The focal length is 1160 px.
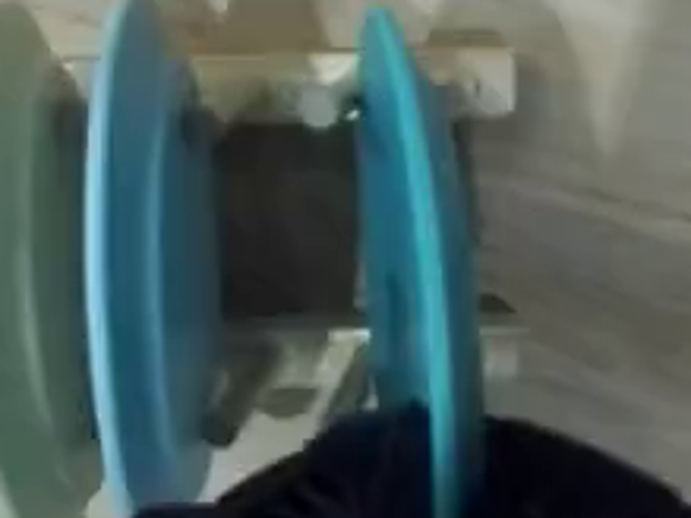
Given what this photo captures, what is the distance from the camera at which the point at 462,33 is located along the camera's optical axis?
0.288 meters

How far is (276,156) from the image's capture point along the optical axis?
0.300 metres

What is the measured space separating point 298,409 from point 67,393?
101 mm

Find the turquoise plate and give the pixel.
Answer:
[414,254]

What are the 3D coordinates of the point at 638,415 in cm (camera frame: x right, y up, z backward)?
(7.9, -4.2, -30.4)

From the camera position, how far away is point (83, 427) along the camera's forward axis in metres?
0.229

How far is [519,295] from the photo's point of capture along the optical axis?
30.1 centimetres

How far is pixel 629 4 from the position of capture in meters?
0.282

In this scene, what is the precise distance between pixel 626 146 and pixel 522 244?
36mm

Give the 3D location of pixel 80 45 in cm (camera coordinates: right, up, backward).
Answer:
(-6.6, 5.3, -30.2)

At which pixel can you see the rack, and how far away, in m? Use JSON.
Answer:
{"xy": [263, 99], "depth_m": 0.284}

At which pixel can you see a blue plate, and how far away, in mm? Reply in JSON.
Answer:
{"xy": [146, 235], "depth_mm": 199}

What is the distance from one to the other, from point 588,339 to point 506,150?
0.055 metres

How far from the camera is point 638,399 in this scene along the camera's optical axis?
0.993 ft

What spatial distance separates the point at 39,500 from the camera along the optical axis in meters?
0.215

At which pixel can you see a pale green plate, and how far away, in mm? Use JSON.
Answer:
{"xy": [1, 282], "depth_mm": 195}

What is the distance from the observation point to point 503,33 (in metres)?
0.287

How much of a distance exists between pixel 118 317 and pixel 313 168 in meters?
0.118
